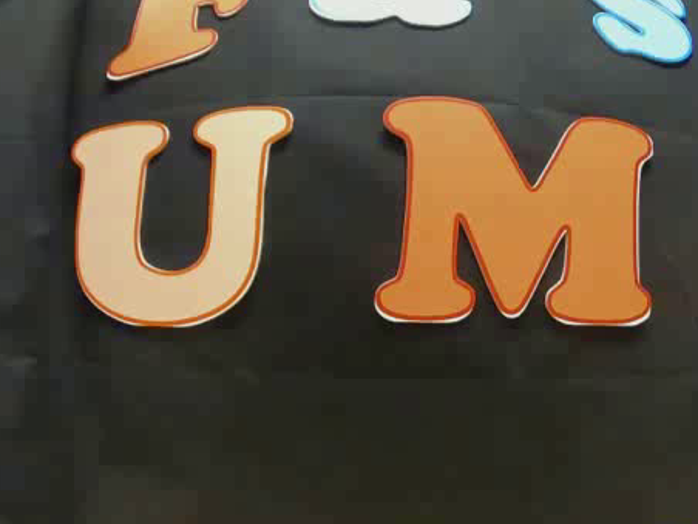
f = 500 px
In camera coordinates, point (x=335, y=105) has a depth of 568 mm.
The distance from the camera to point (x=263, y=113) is 567 mm.
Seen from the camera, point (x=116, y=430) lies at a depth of 564 mm.
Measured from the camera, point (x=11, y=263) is 594 mm away.
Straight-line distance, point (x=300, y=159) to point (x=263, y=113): 82 mm.
